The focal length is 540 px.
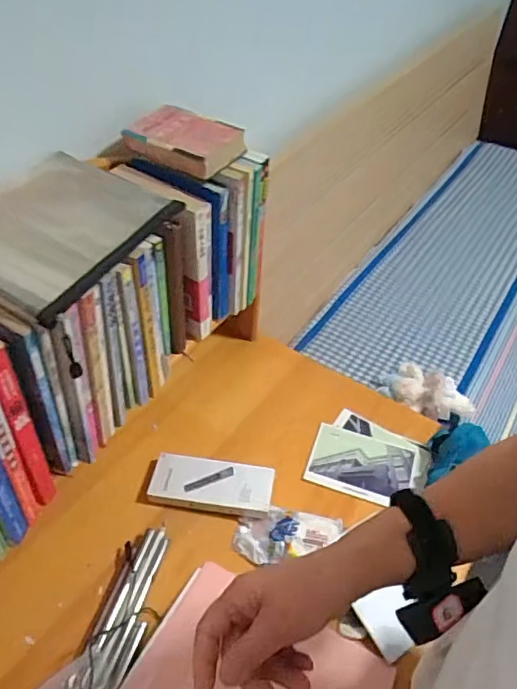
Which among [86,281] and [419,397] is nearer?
[86,281]

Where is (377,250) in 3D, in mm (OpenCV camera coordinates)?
(365, -290, 1660)

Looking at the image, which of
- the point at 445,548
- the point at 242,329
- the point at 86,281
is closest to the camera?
the point at 445,548

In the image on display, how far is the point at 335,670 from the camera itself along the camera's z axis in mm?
624

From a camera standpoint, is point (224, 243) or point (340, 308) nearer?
point (224, 243)

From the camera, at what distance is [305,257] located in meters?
1.442

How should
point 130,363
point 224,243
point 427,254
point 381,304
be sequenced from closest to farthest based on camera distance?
1. point 130,363
2. point 224,243
3. point 381,304
4. point 427,254

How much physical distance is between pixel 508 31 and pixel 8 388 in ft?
7.364

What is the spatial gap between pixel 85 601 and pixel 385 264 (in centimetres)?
119.2

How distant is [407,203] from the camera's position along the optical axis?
172.9cm

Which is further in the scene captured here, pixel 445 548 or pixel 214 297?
pixel 214 297

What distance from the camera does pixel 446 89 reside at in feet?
5.549

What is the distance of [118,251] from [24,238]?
103 mm

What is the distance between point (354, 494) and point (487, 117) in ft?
6.346

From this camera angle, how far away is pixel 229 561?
0.719 m

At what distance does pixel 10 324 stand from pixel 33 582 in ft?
1.245

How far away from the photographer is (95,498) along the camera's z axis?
0.798 metres

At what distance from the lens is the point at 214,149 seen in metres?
0.686

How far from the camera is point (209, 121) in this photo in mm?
709

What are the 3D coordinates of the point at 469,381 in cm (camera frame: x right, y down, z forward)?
(50.6, 8.8, 129.5)

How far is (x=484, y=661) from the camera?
1.051ft

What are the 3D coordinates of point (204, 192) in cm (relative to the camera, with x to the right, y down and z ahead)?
(-7.0, -19.9, 70.5)

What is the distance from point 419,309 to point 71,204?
108.4cm
